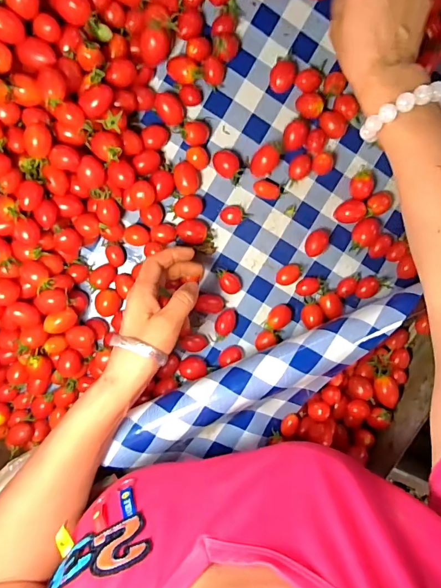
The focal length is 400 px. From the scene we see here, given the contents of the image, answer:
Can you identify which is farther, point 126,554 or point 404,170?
point 404,170

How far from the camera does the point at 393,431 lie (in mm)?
439

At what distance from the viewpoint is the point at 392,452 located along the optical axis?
1.404 ft

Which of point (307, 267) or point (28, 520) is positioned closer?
point (28, 520)

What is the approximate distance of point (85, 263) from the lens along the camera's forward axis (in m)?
0.451

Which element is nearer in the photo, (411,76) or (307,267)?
(411,76)

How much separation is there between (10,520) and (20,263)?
228mm

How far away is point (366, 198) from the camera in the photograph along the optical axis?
457mm

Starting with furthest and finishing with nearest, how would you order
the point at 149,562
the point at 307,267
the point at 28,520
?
the point at 307,267 → the point at 28,520 → the point at 149,562

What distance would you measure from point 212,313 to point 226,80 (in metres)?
0.254

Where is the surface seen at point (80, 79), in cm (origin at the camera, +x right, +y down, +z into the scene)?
(-12.9, -19.7, 37.5)

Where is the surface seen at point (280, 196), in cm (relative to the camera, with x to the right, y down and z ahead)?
(6.8, -11.1, 46.1)

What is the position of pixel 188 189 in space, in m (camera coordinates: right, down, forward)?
(-0.035, -0.112, 0.437)

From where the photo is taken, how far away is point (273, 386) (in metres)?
0.386

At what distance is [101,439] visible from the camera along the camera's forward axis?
34.7 centimetres

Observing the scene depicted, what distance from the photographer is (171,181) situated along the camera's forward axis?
434mm

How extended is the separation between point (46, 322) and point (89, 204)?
0.131m

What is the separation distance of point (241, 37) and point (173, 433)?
41.8 cm

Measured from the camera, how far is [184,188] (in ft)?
1.433

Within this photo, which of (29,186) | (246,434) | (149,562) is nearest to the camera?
(149,562)

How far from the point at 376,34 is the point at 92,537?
454 millimetres

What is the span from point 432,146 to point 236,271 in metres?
0.226

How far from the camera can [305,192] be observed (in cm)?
46.1
